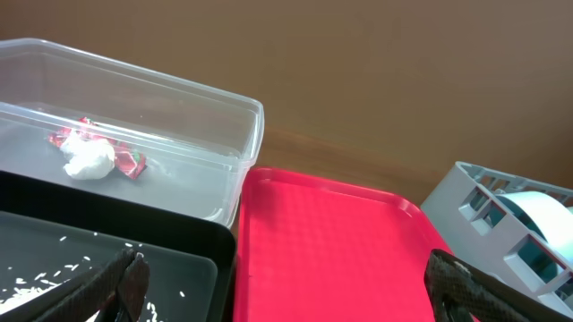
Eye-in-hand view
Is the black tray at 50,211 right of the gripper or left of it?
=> left
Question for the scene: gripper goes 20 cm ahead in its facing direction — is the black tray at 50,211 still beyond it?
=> no
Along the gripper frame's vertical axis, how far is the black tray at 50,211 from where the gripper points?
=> down by 8.8 cm
